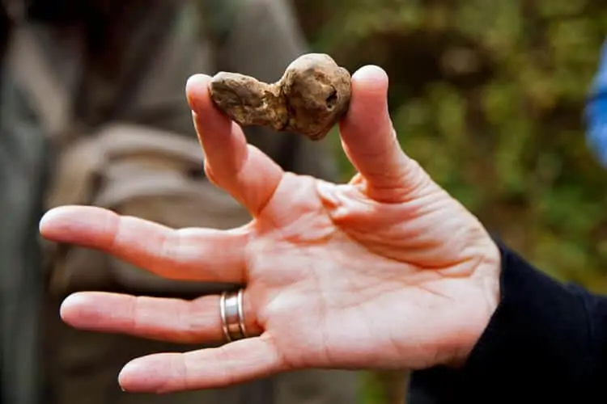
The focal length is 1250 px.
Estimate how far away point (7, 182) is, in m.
0.654
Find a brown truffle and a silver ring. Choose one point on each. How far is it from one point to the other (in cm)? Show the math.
Brown truffle: at (287, 97), depth ≈ 48.0 cm
Silver ring: at (232, 315), depth ≈ 52.7 cm
Offset across the image ≈ 9.1 cm
Depth offset = 52.7 − 48.0 = 4.7 cm
Distance = √(offset across the image² + depth offset²) = √(9.1² + 4.7²) = 10.2 cm
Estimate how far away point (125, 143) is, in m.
0.659
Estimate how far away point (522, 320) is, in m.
0.527
